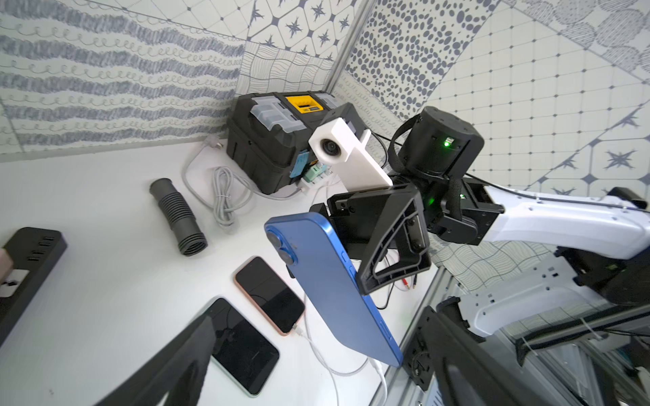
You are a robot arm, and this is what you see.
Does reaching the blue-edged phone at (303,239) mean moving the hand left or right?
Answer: left
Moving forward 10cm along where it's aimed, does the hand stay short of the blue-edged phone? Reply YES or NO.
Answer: NO
